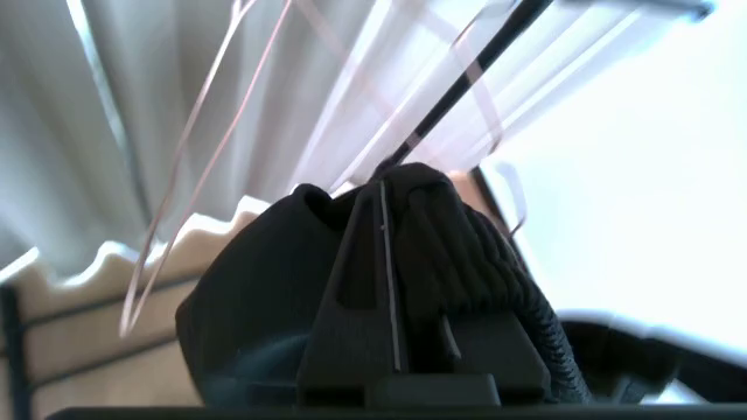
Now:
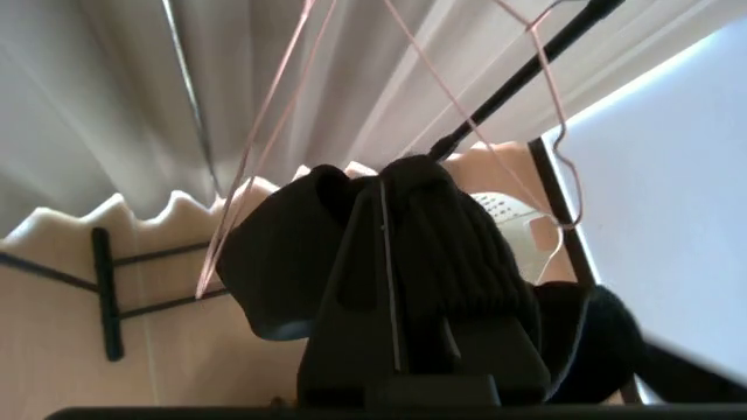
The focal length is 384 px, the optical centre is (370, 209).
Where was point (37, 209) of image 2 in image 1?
out of view
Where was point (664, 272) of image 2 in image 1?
[603, 279]
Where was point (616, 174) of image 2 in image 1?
[550, 191]
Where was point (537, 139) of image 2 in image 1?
[475, 167]
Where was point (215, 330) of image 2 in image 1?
[153, 388]
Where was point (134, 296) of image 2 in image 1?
[52, 359]
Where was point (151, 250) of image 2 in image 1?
[74, 304]
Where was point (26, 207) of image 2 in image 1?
out of view
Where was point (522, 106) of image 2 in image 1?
[459, 132]
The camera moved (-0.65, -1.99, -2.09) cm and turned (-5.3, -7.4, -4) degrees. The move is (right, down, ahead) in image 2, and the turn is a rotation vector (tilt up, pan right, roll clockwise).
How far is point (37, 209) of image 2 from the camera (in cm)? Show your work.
Match in image 1: out of view, so can't triangulate
Depth by eye ≈ 109.7 cm
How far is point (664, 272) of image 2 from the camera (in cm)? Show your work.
Match in image 1: (603, 279)
Lens distortion: small
Corrected for the turn = (603, 279) rotated by (5.3, 7.4, 4) degrees = (668, 267)
Shift in y = 267 − 272 = -5 px, too small to triangulate
Depth by eye ≈ 133.5 cm
